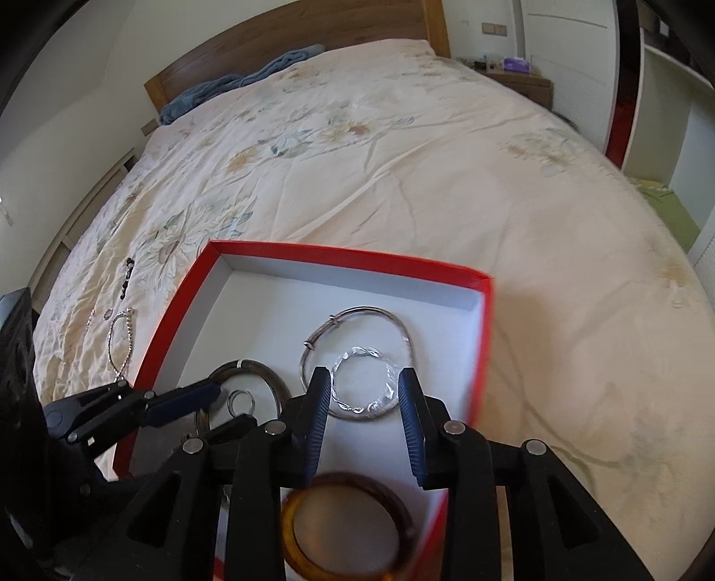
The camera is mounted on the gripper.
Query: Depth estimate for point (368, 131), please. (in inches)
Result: 13.0
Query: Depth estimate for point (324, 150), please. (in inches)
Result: 12.4
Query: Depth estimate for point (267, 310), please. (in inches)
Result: 7.6
